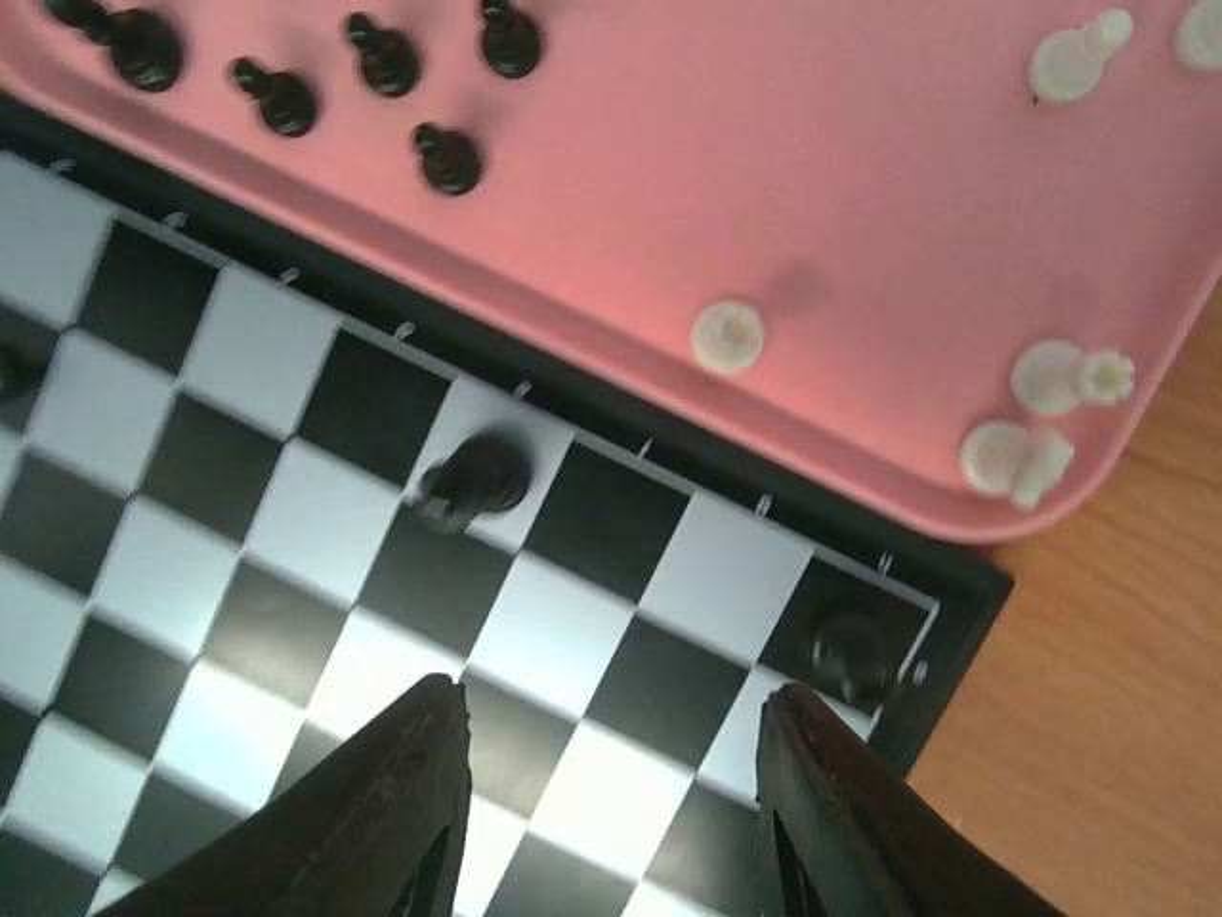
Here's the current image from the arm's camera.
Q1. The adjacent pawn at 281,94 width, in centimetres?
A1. 1.2 centimetres

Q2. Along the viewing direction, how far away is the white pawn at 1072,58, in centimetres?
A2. 17.2 centimetres

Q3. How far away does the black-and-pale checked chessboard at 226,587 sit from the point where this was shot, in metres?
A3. 0.187 metres

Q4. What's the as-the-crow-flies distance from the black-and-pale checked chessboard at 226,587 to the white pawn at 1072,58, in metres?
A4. 0.240 metres

